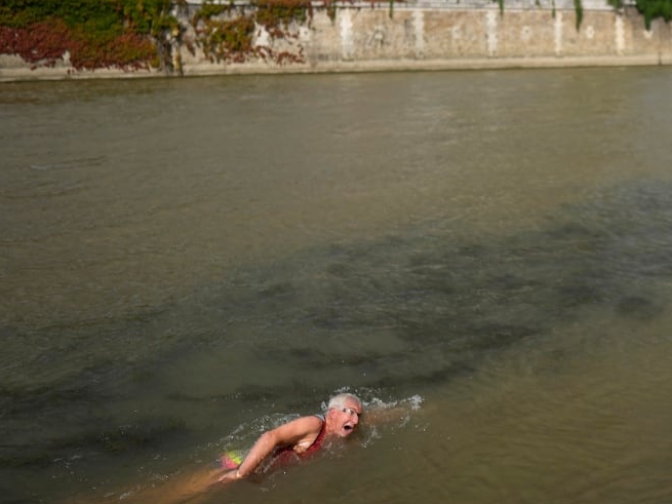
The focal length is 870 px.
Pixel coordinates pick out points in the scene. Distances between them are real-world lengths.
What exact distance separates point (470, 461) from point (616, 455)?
70 cm

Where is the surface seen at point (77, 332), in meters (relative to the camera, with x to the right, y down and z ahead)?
(-1.70, 0.53, 5.65)

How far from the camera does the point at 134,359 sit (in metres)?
5.23

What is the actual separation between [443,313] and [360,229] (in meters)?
2.27

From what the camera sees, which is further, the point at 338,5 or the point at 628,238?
the point at 338,5

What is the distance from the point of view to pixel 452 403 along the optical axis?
4.72 metres

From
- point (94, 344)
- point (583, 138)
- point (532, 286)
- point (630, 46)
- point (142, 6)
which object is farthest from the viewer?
point (630, 46)

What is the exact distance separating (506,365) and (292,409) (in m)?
1.36

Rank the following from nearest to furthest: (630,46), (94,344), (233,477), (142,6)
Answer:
(233,477)
(94,344)
(142,6)
(630,46)

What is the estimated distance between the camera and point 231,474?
3.97 m

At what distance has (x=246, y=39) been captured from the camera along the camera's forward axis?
23392 millimetres

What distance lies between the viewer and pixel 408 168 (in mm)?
10719

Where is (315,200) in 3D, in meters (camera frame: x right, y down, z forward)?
(-0.22, -0.54, 9.20)

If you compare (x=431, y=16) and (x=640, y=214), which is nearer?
(x=640, y=214)

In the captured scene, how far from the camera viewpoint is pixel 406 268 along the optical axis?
6917 millimetres

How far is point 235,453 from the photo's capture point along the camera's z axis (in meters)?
4.16

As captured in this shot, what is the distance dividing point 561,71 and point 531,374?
70.9ft

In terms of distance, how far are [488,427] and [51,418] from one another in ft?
7.52

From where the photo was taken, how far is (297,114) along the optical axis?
1546cm

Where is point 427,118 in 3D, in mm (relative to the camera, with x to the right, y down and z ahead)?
(1563, -2285, 14909)

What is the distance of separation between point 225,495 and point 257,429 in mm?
601

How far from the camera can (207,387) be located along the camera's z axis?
4893mm

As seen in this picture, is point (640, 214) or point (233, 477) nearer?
point (233, 477)
